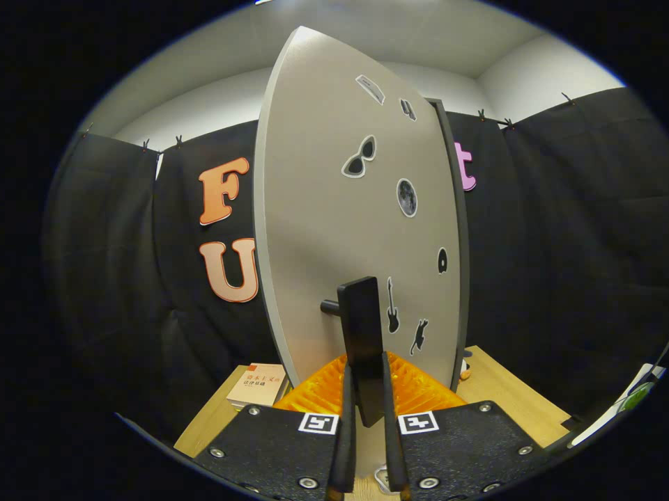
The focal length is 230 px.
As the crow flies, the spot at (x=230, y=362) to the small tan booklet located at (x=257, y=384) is 16.4 inches.
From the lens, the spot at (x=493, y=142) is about 32.1 inches away.
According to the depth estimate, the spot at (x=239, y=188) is 33.1 inches from the camera.
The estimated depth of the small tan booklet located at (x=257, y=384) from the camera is 22.8 inches.
